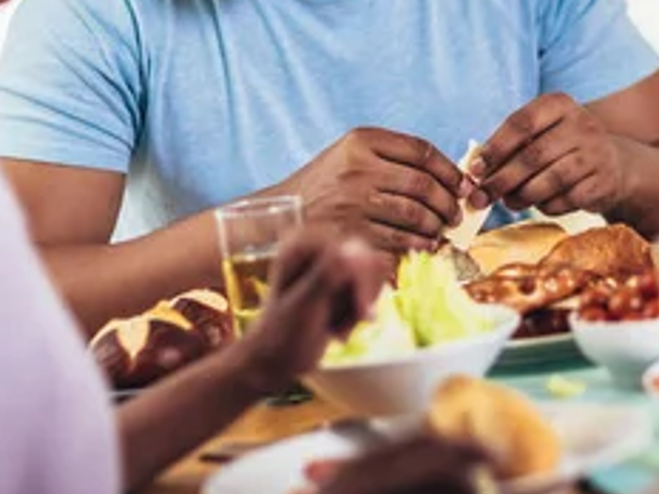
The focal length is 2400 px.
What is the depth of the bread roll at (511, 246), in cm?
211.9
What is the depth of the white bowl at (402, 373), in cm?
164.0
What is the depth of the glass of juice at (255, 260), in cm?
174.5
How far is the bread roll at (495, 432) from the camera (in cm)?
143.3
